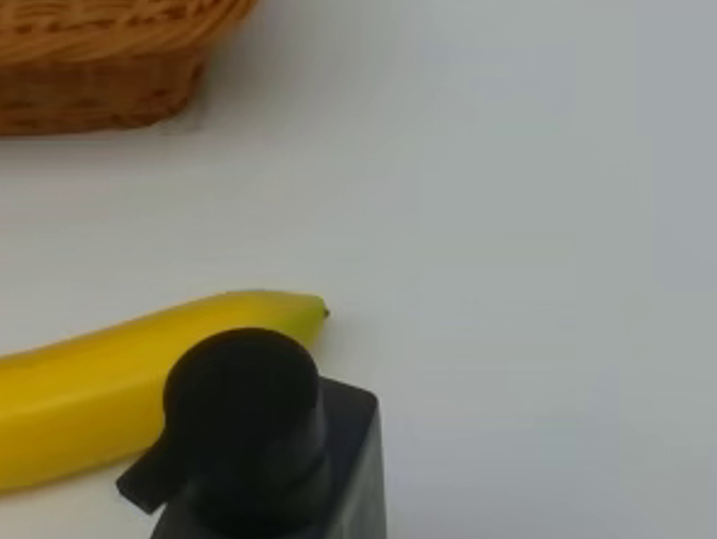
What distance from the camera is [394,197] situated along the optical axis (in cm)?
51.8

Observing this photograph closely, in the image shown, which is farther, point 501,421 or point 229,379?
point 501,421

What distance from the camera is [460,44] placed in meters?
0.571

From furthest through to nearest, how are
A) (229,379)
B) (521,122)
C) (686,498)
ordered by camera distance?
1. (521,122)
2. (686,498)
3. (229,379)

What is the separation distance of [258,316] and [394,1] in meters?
0.192

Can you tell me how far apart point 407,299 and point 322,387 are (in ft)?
0.602

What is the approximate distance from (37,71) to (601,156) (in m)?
0.199

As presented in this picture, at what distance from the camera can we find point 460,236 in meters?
0.504

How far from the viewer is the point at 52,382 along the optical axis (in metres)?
0.434

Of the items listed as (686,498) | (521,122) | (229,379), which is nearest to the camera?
(229,379)

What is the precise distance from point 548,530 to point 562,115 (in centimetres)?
17.8

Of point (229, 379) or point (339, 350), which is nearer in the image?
point (229, 379)

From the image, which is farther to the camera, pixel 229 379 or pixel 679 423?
pixel 679 423

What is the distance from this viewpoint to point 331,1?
59.2cm

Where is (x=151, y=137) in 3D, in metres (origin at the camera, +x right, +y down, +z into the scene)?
(-0.076, -0.049, 0.544)

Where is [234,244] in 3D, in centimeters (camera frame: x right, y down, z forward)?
(-4.3, -0.9, 50.7)

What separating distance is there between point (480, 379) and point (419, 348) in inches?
0.92

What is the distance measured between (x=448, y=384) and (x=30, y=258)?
0.501 ft

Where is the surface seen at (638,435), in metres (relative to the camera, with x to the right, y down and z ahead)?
(0.086, 0.051, 0.447)

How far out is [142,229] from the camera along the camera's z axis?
1.685 feet

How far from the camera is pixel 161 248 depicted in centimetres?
50.7

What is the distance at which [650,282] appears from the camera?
1.598ft

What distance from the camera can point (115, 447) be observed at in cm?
44.1
